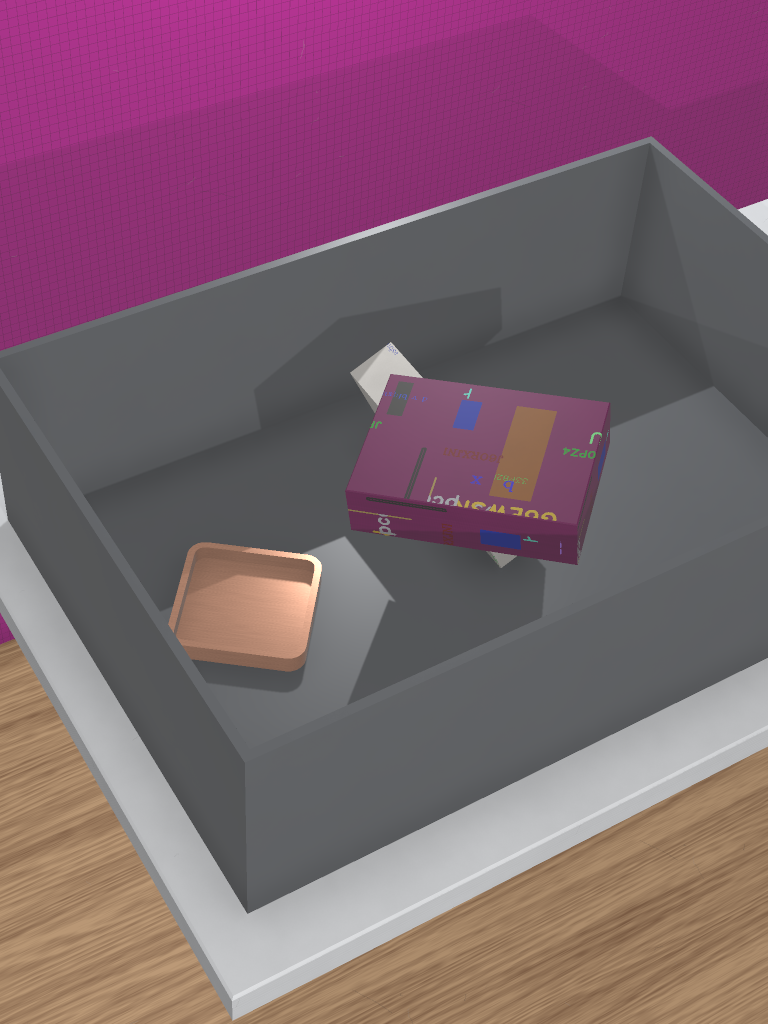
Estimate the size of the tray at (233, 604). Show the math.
True size ≈ 10.4 cm
Endpoints: (176, 597), (314, 615)
Size in pixels = √((314 - 176)² + (615 - 597)²) = 139 px
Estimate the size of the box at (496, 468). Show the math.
True size ≈ 17.0 cm
Endpoints: (362, 448), (598, 484)
Size in pixels = √((598 - 362)² + (484 - 448)²) = 239 px
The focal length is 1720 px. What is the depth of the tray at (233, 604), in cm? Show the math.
Distance from the camera = focal length × true size / size in pixels = 1720 × 10.4 / 139 = 128.7 cm
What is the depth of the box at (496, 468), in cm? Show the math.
Distance from the camera = focal length × true size / size in pixels = 1720 × 17.0 / 239 = 122.3 cm
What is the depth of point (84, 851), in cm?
184.7
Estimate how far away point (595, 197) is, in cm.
146.0
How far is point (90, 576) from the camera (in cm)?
117.2
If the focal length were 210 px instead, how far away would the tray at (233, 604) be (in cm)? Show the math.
Distance from the camera = focal length × true size / size in pixels = 210 × 10.4 / 139 = 15.7 cm
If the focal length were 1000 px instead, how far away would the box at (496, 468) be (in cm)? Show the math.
Distance from the camera = focal length × true size / size in pixels = 1000 × 17.0 / 239 = 71.1 cm
